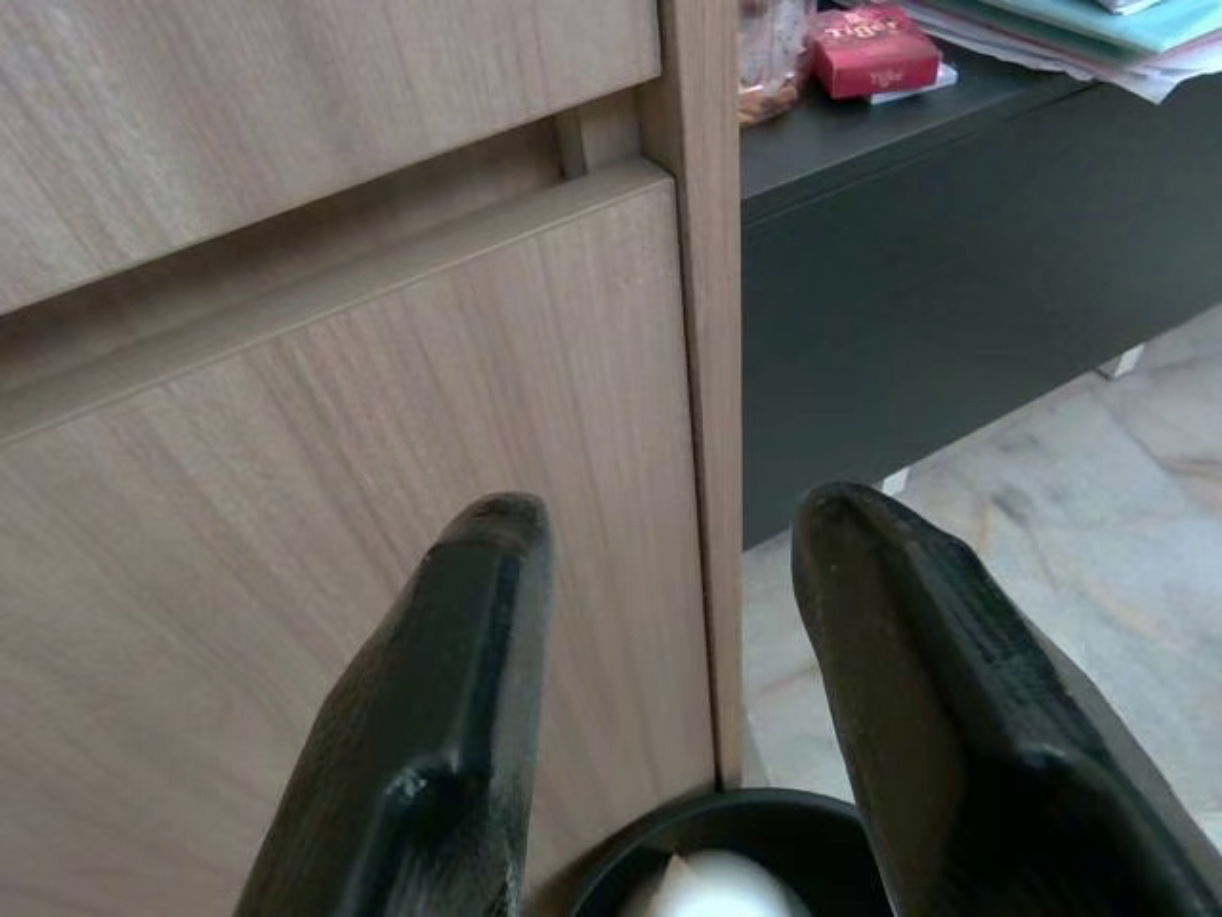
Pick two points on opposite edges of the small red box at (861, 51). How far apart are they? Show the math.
True size ≈ 7.5 cm
Endpoints: (811, 58), (932, 43)
Size in the image = sqrt((932 - 811)^2 + (58 - 43)^2) = 122 px
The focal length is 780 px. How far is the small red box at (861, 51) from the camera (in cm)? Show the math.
Depth = focal length * true size / size in the image = 780 * 7.5 / 122 = 48.0 cm
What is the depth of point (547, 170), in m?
0.197
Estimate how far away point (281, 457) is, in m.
0.191
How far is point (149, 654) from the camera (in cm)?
21.0
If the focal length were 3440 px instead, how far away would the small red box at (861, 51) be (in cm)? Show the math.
Depth = focal length * true size / size in the image = 3440 * 7.5 / 122 = 211.5 cm
